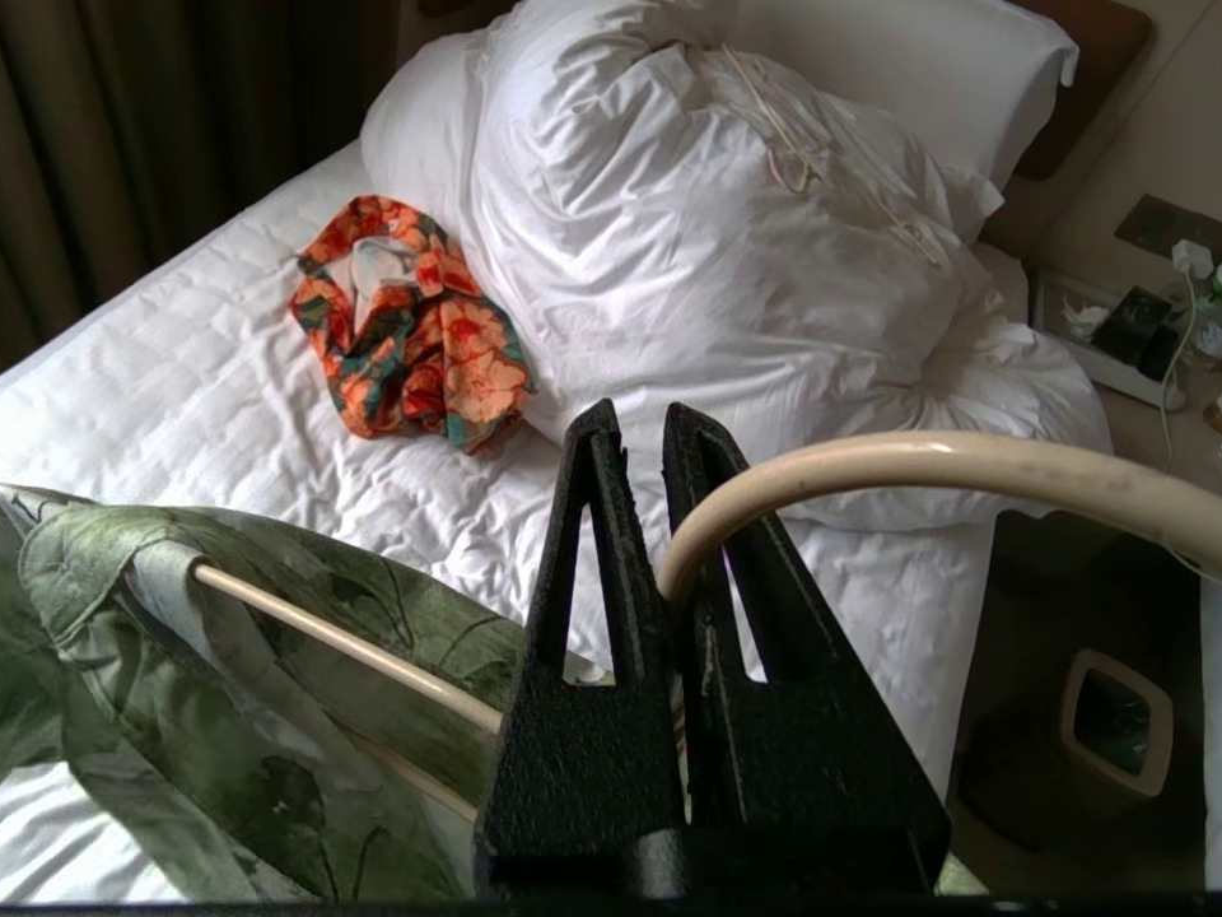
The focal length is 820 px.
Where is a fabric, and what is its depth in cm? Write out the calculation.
Position in the image: (414, 341)
Opposite edges: (328, 386), (476, 285)
Apparent size = sqrt((476 - 328)**2 + (386 - 285)**2) = 179 px
Physical size ~ 22.9 cm
Depth = focal length * physical size / apparent size = 820 * 22.9 / 179 = 104.9 cm
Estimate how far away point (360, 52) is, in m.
1.954
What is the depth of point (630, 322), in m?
0.956
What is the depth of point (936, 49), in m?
1.186
